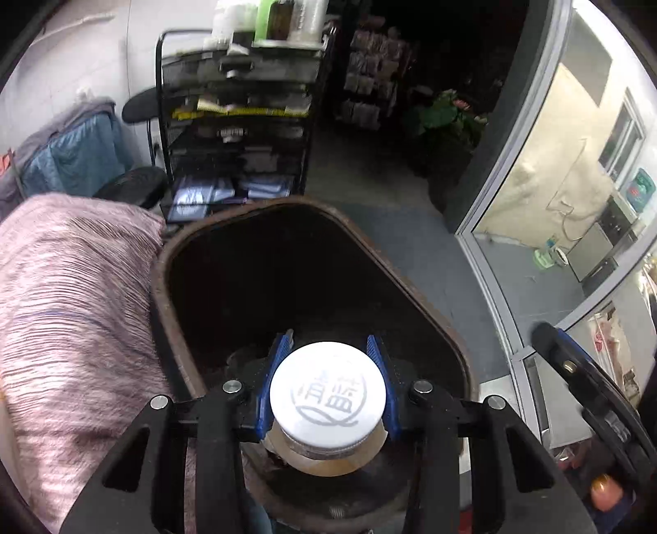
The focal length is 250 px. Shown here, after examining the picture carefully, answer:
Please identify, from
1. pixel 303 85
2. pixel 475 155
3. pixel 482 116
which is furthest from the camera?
pixel 482 116

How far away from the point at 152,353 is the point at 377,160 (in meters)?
2.13

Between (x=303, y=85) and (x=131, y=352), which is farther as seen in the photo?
(x=303, y=85)

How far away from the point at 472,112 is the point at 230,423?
2241 mm

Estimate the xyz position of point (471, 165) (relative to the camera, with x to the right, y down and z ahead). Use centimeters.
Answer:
(78.6, -61.1, 114.8)

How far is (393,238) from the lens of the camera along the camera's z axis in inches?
51.18

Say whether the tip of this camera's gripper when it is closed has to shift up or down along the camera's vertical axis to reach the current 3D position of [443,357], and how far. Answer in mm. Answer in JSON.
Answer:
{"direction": "down", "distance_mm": 44}

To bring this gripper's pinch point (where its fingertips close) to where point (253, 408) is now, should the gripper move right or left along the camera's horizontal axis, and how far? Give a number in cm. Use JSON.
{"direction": "left", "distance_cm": 2.4}

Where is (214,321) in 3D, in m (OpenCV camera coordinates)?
(-0.161, 0.064, 0.324)

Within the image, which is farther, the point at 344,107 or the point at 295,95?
the point at 344,107

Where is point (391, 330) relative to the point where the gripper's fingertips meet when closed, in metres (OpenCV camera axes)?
(0.068, 0.026, 0.139)

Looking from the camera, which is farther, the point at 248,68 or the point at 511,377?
the point at 511,377

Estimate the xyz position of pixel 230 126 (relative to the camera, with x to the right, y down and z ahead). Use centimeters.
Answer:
(-20.7, -31.3, 43.3)

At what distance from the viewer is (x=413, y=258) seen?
4.027ft

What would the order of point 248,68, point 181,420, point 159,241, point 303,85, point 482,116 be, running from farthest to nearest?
point 482,116
point 303,85
point 248,68
point 159,241
point 181,420

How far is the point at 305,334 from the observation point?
0.47 meters

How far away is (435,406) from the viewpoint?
0.07m

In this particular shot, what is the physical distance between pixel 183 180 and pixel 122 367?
21.70 inches

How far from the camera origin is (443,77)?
1.95 meters

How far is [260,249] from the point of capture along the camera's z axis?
0.972 ft

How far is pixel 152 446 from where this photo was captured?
0.146ft

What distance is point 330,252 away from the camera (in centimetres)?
30.2

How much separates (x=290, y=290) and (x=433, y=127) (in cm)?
161.8

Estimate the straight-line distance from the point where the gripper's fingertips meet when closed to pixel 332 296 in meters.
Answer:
0.21

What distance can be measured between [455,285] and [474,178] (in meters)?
0.60

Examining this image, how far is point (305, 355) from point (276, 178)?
1.840 feet

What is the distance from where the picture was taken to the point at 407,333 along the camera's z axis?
249 mm
